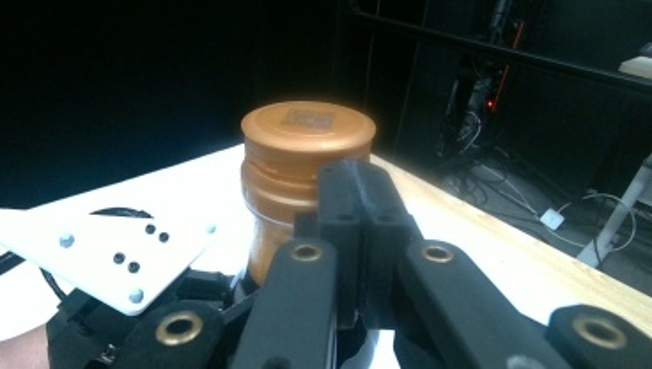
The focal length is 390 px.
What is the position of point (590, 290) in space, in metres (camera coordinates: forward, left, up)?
(0.420, -0.286, -0.114)

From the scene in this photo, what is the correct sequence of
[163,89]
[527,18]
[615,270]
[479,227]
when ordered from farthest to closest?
1. [527,18]
2. [615,270]
3. [163,89]
4. [479,227]

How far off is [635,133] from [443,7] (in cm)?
84.9

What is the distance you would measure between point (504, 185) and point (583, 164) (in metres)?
0.390

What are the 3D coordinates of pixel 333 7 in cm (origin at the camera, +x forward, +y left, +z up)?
(128.0, -2.6, 59.0)

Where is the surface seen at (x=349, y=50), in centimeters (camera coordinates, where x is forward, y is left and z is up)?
(141.4, -8.7, 49.3)

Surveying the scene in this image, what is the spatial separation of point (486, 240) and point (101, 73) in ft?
2.335

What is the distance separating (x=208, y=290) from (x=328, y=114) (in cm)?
14.5

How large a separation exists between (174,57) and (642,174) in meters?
1.521

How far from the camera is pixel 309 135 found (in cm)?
9.9

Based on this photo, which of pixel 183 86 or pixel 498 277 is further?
pixel 183 86

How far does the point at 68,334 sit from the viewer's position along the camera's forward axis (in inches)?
6.81

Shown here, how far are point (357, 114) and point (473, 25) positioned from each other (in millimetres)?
1722

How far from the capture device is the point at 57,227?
0.482 feet

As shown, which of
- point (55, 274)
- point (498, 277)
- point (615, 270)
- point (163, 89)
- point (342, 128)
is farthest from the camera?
point (615, 270)

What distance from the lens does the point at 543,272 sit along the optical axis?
0.436 m

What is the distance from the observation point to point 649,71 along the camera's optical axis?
1.002m

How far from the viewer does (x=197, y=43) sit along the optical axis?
801 millimetres

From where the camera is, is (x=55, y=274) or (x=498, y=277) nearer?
(x=55, y=274)

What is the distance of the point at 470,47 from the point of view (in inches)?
43.49

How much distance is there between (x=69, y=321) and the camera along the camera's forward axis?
0.177 m

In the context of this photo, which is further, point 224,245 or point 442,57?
point 442,57

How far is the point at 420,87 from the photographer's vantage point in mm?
1679
